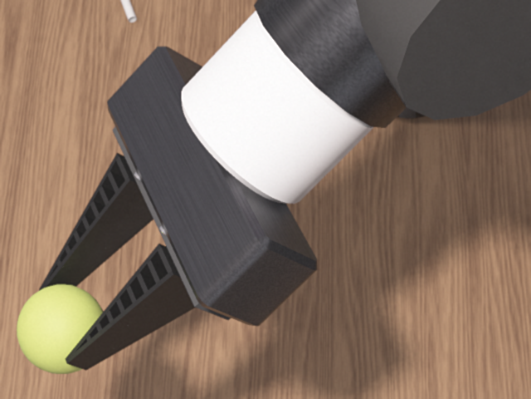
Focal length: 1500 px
Straight-line distance, the ball seen at [56, 326] to the point at [29, 200]: 35.2 cm.
Between the point at [488, 260] and the ball seen at [56, 326], the one closer to the camera is the ball seen at [56, 326].
Relative to the point at [92, 241], the point at [209, 41] is further back by 38.9 cm.
Looking through the camera, the point at [29, 200] is about 99.2 cm away.
Looking through the camera, the point at [331, 147] is about 60.3 cm away.
The point at [345, 118] appears at a camera distance of 59.4 cm.
